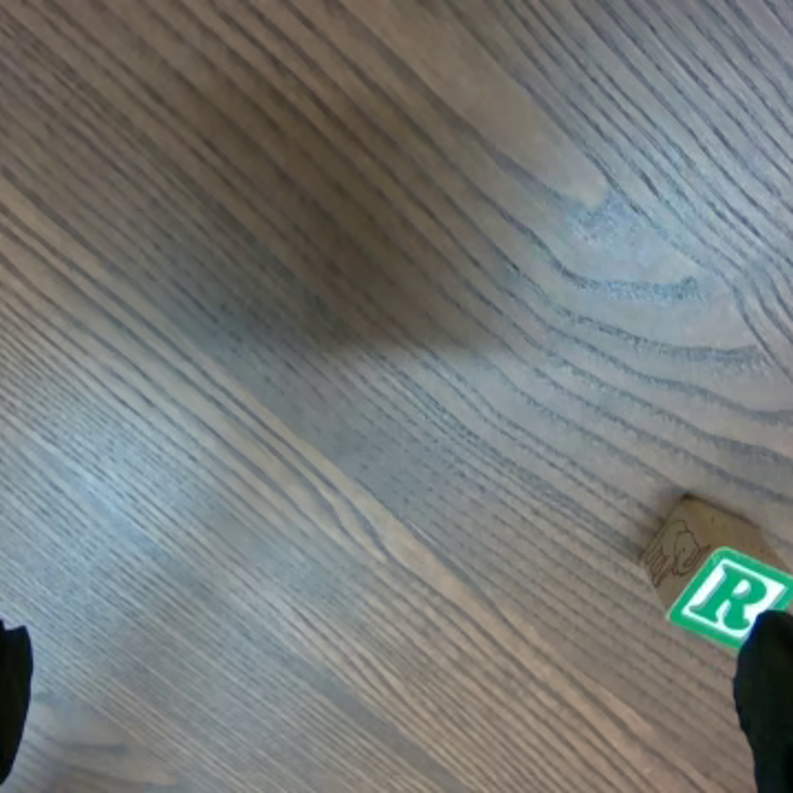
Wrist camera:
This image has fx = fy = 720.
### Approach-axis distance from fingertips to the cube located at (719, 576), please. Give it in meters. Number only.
0.098

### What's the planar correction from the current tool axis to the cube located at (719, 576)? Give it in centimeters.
right: 10.9; down: 7.0

